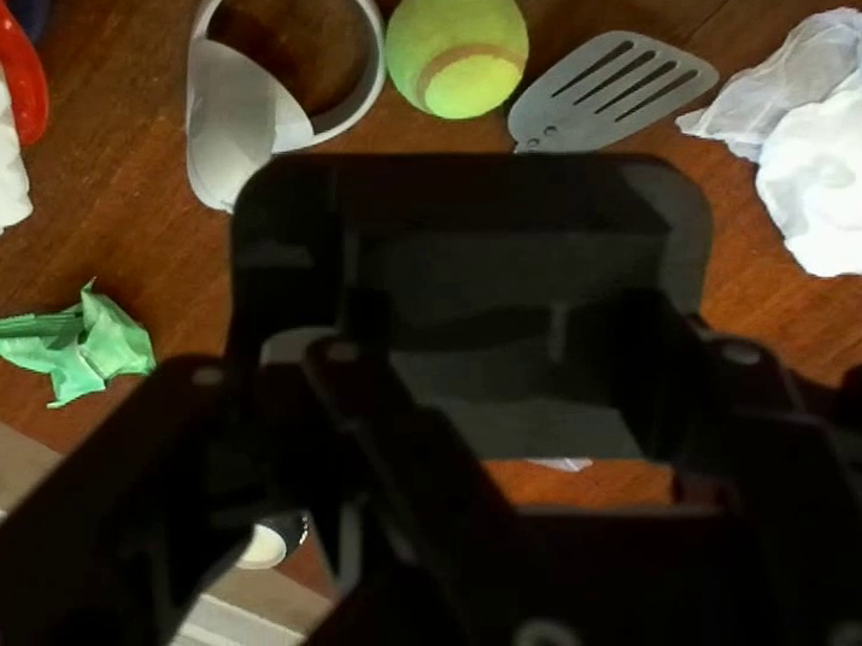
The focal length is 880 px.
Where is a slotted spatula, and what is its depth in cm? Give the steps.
Location: (613, 94)
Endpoints: (511, 137), (683, 50)
Size in pixels = √((683 - 511)² + (137 - 50)²) = 193 px
True size ≈ 9.0 cm
Distance from the camera = focal length · true size / size in pixels = 880 · 9.0 / 193 = 41.0 cm
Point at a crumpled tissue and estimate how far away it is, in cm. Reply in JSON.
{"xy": [860, 189], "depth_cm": 43.1}
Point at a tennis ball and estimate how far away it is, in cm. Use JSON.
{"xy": [457, 45], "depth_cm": 36.2}
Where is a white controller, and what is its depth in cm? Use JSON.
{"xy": [229, 121], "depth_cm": 36.0}
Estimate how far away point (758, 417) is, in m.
0.102
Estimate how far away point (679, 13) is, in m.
0.423
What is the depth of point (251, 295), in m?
0.164
